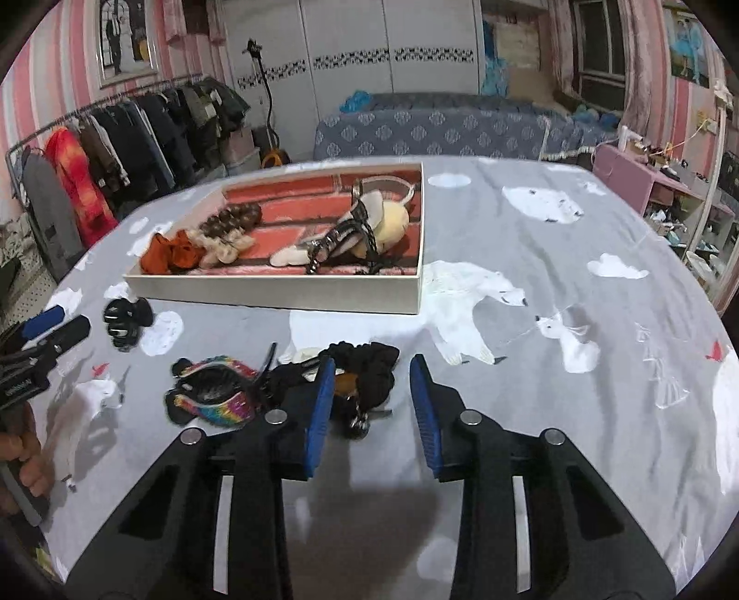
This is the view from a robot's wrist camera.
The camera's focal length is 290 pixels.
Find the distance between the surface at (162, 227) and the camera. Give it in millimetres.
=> In camera coordinates, the surface at (162, 227) has a depth of 401 millimetres.
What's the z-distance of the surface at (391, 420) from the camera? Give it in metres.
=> The camera is separated from the surface at (391, 420) by 0.143 metres.
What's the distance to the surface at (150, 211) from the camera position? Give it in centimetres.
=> From the lens, the surface at (150, 211) is about 49.6 centimetres away.
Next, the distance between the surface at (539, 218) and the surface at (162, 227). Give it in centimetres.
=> The surface at (539, 218) and the surface at (162, 227) are 57.4 centimetres apart.
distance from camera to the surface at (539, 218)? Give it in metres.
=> In this image, the depth of the surface at (539, 218) is roughly 0.270 metres.
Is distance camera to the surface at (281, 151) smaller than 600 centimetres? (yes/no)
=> Yes
